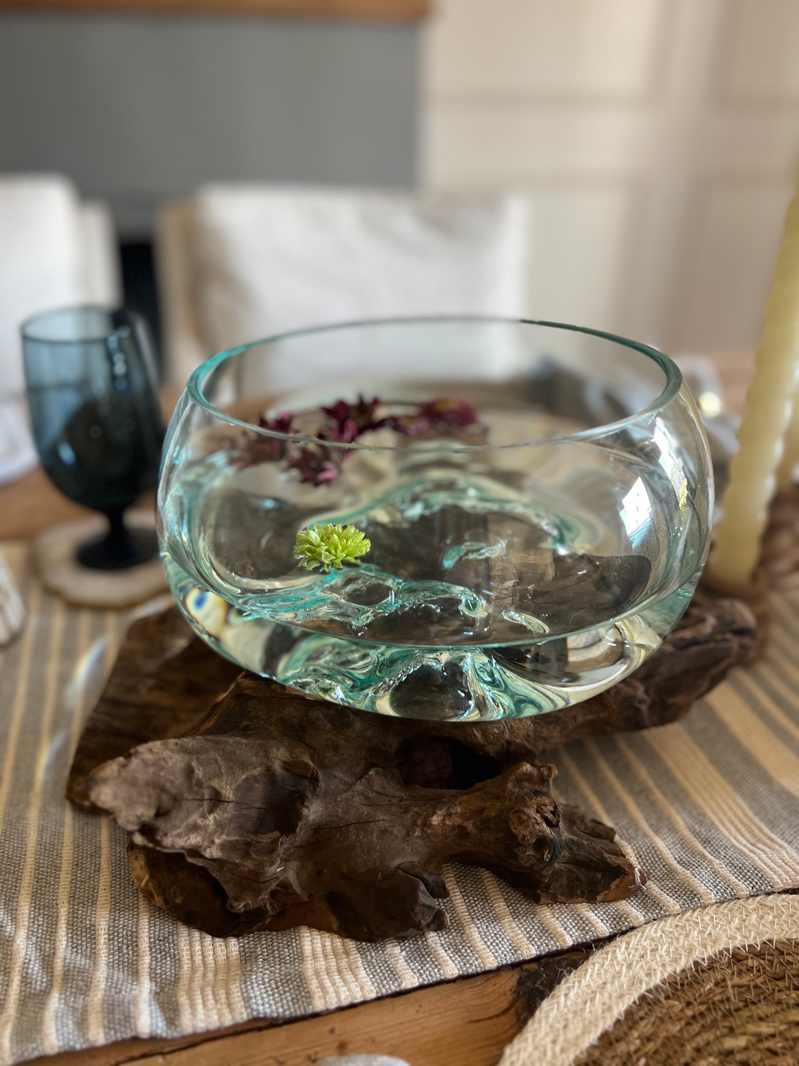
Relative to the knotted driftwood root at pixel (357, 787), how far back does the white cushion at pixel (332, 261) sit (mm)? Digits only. 731
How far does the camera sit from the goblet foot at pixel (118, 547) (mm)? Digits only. 738
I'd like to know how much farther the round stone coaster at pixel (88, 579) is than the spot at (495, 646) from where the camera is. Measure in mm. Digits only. 212
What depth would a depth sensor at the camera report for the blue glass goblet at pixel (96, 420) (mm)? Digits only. 693
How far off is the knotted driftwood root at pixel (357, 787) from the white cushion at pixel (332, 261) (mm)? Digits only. 849
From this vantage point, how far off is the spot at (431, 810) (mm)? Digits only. 503
